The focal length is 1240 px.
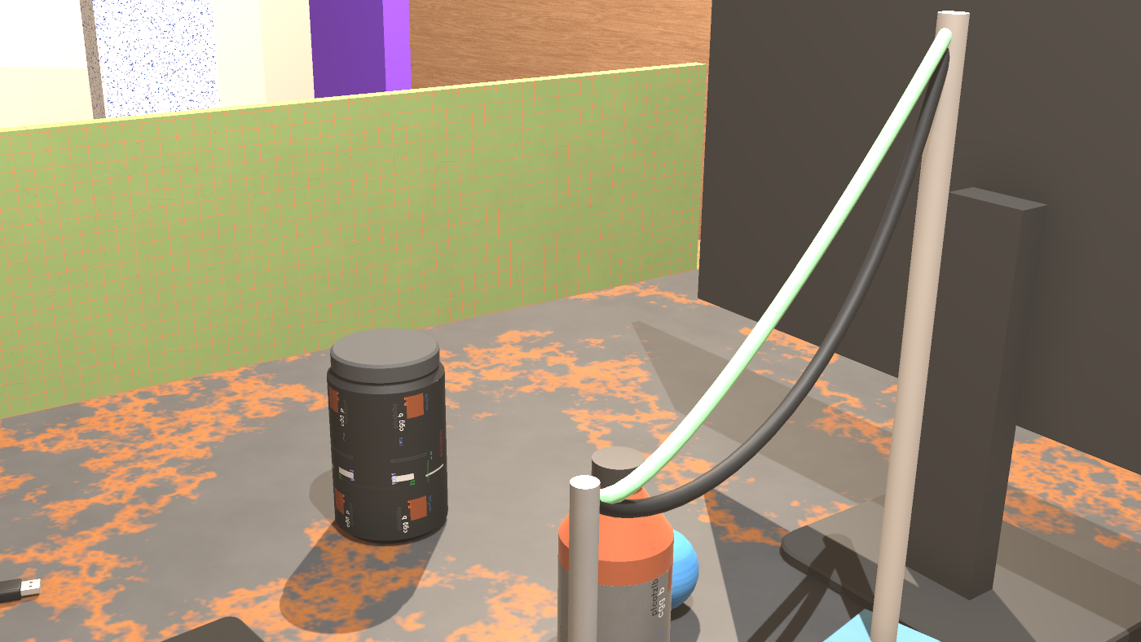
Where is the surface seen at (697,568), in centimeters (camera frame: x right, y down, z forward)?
(8.4, 16.4, 82.3)

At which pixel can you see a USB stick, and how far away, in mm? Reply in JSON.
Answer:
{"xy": [18, 589], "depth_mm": 837}

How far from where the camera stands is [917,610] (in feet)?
2.698

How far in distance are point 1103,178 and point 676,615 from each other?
385 millimetres

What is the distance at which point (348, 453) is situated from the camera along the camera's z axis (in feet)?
2.929

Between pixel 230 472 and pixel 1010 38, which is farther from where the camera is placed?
pixel 230 472

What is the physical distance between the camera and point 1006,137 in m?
0.774

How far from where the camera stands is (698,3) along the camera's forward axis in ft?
12.337

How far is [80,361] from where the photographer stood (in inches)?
48.46

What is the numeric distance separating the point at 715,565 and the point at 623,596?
21.2 cm

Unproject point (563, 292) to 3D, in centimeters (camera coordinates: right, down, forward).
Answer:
(-0.9, -3.5, 156.4)

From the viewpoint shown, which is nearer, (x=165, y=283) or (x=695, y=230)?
(x=165, y=283)

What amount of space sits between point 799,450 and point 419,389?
367 mm

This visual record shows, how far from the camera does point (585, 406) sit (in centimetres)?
115.9

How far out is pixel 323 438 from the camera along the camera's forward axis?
108.5cm

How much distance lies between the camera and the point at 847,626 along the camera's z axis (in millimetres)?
795

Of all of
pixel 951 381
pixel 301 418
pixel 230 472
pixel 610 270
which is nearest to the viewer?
pixel 951 381

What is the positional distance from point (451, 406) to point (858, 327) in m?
0.414
